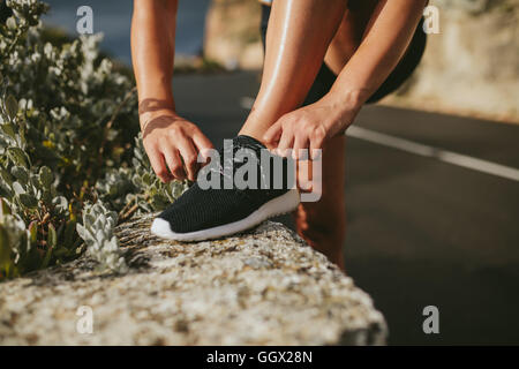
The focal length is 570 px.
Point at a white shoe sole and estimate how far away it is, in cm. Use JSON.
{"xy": [233, 226], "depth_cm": 86.9}
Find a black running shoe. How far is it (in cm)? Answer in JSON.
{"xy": [231, 197], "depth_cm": 86.3}
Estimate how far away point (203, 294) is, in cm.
72.3
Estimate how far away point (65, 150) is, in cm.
117.7
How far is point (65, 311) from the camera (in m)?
0.700
